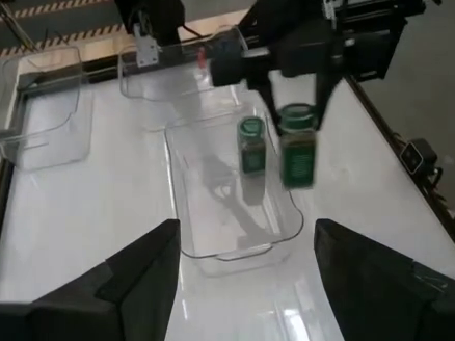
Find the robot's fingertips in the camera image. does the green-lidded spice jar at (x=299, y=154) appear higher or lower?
higher
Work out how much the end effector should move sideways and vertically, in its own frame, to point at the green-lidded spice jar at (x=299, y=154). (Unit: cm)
right by 8.8, then down by 6.1
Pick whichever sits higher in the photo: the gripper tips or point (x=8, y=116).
point (x=8, y=116)
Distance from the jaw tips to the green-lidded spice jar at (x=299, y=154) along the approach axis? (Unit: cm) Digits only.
29.5
